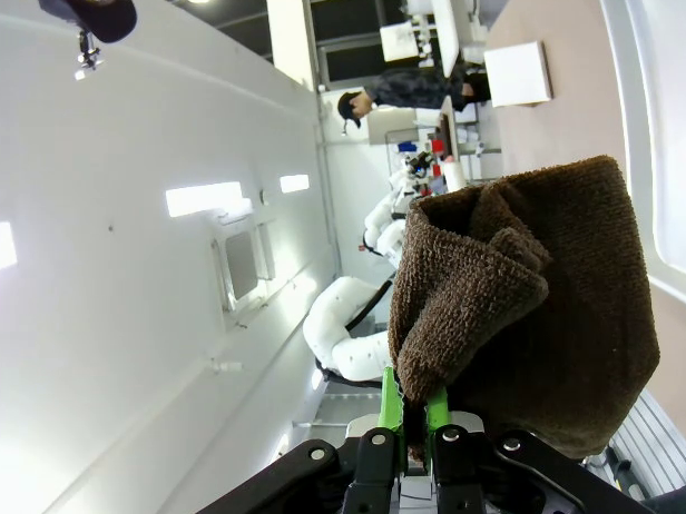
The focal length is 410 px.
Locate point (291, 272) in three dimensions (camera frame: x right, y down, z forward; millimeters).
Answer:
(-584, 168, 4563)

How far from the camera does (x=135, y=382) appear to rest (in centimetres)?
198.2

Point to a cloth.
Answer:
[541,315]

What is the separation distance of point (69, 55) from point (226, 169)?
182.1 centimetres

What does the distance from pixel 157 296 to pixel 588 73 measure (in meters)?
2.43

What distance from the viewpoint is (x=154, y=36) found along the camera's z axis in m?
2.44

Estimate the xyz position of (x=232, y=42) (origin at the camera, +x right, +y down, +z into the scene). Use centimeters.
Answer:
(-112.6, -222.4, 369.9)

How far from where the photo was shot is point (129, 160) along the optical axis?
2.17m

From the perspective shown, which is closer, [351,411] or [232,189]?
[232,189]

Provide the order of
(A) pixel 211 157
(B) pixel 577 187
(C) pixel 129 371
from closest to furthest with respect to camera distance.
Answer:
(B) pixel 577 187, (C) pixel 129 371, (A) pixel 211 157

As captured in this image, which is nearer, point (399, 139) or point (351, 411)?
point (351, 411)

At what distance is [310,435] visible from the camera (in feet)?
13.27

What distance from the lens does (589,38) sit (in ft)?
1.31

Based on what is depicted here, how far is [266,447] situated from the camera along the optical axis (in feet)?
10.93

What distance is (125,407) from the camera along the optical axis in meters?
1.86

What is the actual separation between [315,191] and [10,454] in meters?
5.22

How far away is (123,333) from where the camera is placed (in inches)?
77.31

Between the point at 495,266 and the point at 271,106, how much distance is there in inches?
193.14
